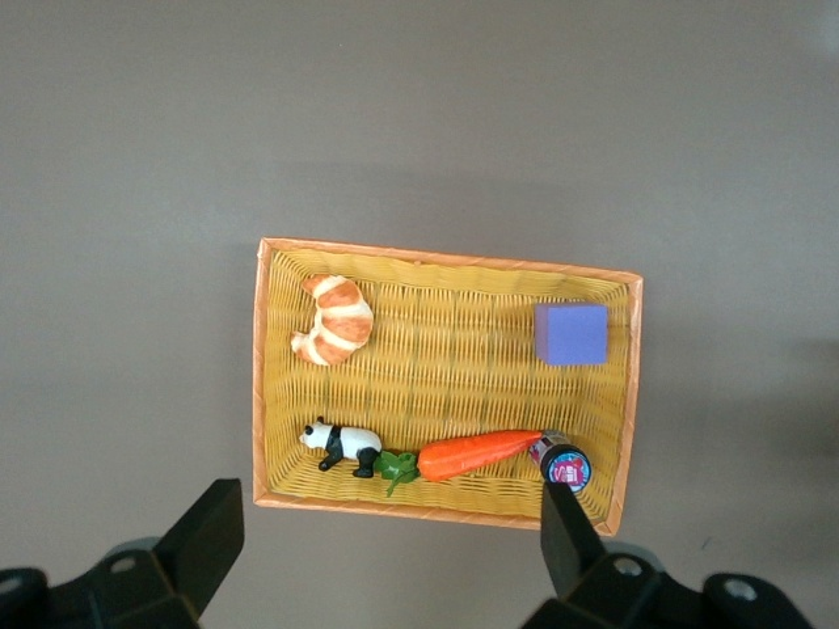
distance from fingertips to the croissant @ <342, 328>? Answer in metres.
0.375 metres, roughly.
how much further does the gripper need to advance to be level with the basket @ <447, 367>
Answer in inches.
Looks like 16.5 inches.
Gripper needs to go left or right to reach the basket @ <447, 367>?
Right for the basket @ <447, 367>.
